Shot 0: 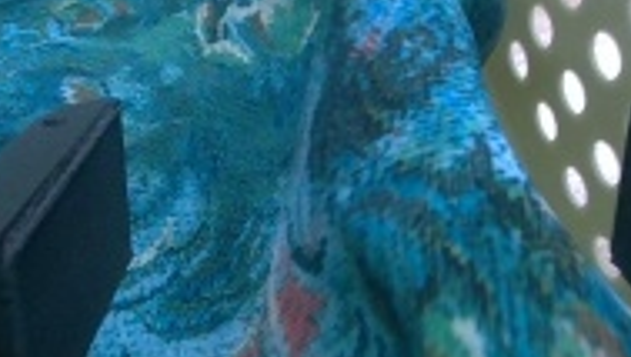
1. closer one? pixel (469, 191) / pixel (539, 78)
pixel (469, 191)
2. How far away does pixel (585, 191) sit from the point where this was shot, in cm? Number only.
14.3
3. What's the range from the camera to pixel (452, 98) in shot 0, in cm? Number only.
6.7
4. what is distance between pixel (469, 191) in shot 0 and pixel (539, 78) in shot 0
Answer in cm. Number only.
9.4
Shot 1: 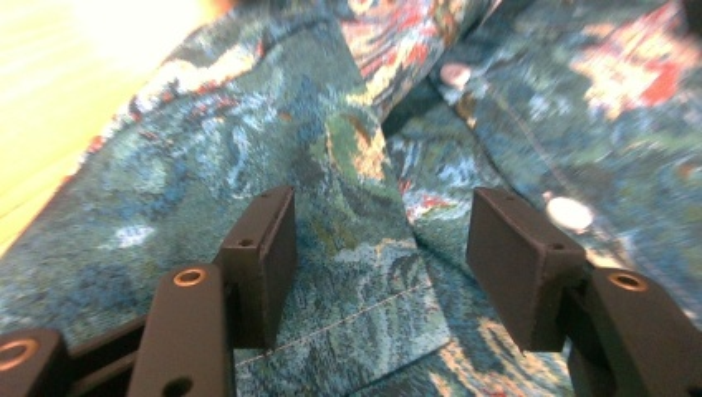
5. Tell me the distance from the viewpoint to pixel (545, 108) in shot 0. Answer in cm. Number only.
14.8
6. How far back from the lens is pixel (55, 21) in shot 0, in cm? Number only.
16.5
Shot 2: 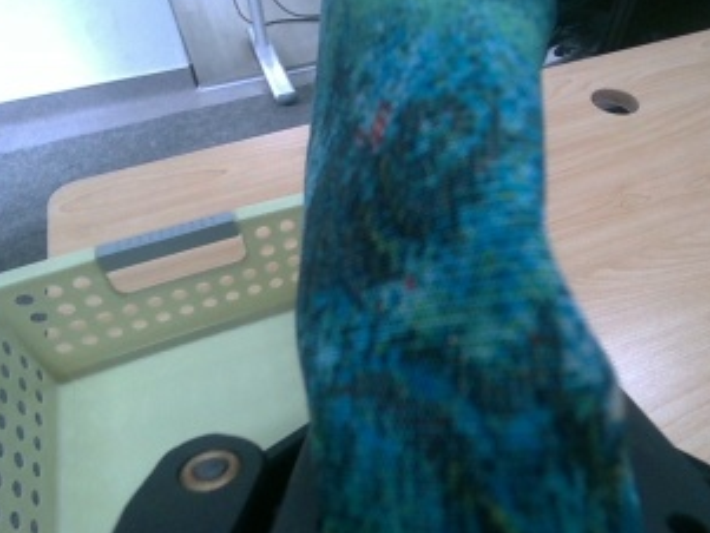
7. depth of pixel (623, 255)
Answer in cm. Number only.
38.4
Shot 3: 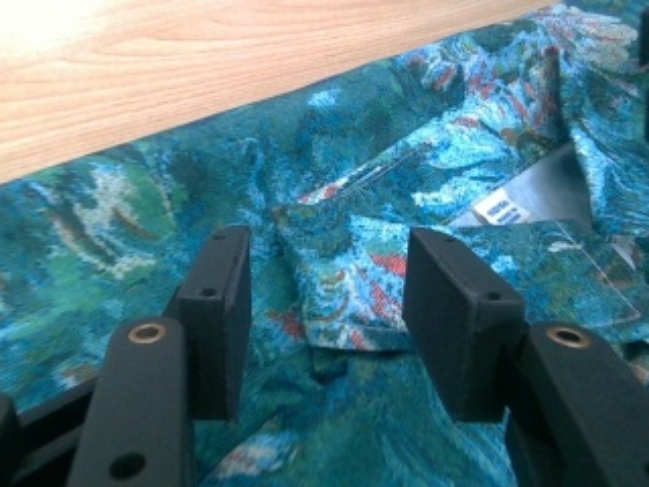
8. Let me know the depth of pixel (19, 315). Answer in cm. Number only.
10.0
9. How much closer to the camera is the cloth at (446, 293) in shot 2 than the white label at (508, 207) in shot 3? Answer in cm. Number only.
10.2
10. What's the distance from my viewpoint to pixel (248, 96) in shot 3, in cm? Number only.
17.3
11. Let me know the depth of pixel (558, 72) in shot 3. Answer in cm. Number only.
18.8
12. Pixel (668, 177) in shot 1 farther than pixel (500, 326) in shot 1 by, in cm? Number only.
2.3
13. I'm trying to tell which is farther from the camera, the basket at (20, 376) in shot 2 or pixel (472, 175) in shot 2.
basket at (20, 376) in shot 2
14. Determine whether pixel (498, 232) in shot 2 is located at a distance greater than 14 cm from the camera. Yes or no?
no
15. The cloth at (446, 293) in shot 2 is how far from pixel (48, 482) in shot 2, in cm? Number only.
30.9
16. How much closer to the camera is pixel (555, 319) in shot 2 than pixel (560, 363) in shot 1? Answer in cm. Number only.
4.5
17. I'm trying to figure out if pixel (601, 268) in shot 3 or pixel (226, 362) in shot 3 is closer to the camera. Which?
pixel (226, 362) in shot 3
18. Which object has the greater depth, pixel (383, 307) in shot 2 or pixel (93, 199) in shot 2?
pixel (93, 199) in shot 2
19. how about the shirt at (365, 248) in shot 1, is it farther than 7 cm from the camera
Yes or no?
yes
